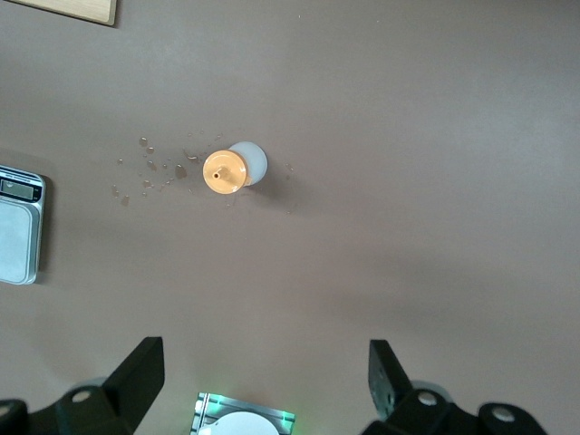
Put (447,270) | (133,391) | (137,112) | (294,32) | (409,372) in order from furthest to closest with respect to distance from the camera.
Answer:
(409,372), (447,270), (137,112), (294,32), (133,391)

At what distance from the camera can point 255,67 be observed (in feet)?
1.794

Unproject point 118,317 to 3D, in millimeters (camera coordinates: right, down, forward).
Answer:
(-327, 185, 654)

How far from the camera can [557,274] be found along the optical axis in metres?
0.604

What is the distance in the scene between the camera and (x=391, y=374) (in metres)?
0.118

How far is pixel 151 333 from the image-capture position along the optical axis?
0.659 m

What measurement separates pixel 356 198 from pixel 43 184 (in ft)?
1.719

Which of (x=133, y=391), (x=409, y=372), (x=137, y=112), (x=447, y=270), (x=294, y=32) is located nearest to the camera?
(x=133, y=391)

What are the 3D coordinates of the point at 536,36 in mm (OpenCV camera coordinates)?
(367, -275, 523)

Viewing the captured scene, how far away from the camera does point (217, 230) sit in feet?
1.996

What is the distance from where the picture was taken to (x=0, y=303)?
65.5cm

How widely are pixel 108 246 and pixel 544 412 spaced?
0.873m

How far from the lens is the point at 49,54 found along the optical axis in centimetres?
55.4

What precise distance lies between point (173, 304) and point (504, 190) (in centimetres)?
60.8

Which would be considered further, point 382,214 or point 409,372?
point 409,372

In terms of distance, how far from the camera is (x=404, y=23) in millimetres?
525

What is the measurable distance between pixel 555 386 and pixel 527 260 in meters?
0.263

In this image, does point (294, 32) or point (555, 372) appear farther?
point (555, 372)

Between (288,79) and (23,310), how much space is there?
64.7 centimetres

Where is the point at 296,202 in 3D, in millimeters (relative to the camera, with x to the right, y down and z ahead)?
(7, -28, 593)

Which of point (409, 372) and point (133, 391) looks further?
point (409, 372)

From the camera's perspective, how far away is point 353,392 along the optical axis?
0.672 meters

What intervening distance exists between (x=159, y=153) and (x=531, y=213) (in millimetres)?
629

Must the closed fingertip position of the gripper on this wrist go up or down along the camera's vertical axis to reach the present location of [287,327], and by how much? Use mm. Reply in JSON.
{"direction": "down", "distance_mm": 140}

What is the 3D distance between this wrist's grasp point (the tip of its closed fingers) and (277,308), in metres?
0.485

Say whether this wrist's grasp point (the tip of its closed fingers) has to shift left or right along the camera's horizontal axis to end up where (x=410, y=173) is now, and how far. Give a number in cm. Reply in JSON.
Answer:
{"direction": "right", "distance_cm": 20.6}

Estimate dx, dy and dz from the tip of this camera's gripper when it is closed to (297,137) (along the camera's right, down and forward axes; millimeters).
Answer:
(19, -192, 405)
